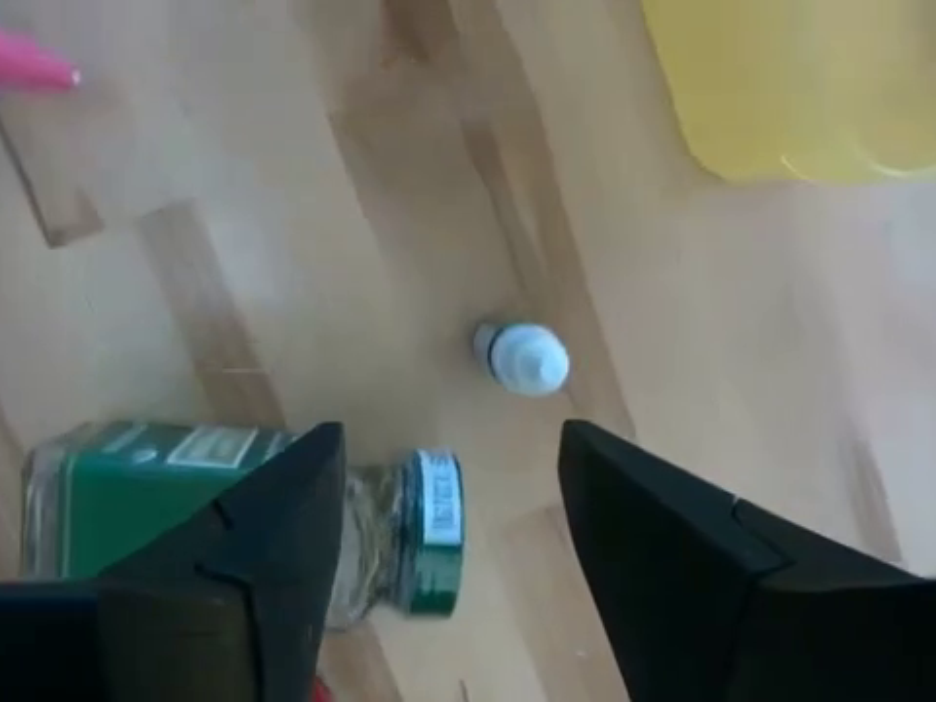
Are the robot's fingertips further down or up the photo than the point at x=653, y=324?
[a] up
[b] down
[b] down
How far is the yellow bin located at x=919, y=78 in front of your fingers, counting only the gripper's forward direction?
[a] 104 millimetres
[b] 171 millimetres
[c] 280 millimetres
[a] 104 millimetres
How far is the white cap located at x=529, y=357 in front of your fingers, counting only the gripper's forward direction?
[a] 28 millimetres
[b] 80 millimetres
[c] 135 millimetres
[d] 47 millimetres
[d] 47 millimetres
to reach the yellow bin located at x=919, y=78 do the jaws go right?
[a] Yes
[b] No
[a] Yes
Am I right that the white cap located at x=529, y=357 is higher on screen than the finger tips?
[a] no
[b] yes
[b] yes
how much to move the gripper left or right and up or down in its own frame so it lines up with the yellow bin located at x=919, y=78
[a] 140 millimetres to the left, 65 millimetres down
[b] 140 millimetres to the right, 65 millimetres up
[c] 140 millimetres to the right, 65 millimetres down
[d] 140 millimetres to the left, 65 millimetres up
[b] 140 millimetres to the right, 65 millimetres up
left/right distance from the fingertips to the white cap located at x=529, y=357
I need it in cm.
2.0 centimetres to the right
